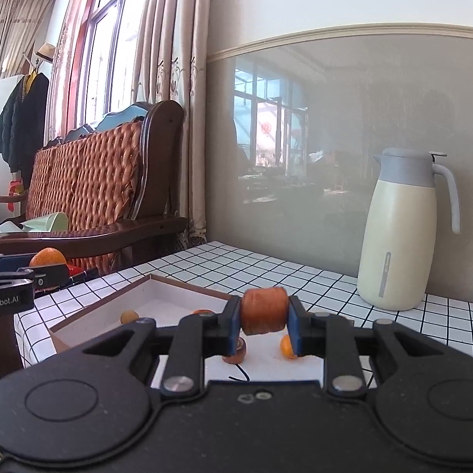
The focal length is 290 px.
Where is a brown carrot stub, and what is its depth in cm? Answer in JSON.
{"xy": [263, 307], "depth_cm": 12.5}
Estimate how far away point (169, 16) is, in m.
0.70
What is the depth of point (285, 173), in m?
0.69
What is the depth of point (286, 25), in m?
0.61
